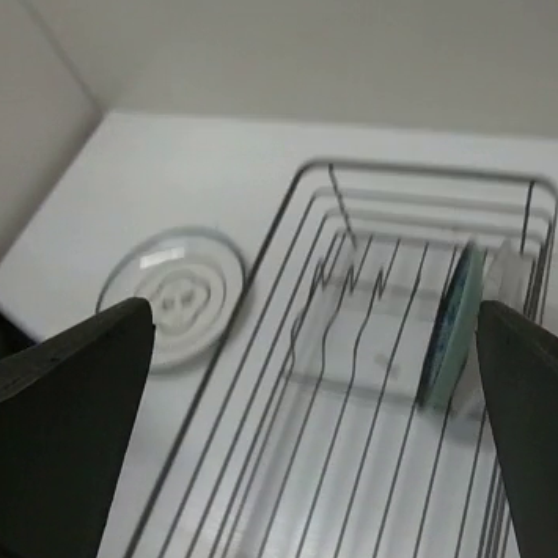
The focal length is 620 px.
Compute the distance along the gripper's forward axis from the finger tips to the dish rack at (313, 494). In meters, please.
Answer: 0.090m.
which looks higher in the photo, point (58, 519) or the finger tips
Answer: The finger tips.
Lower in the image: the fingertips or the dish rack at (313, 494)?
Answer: The dish rack at (313, 494).
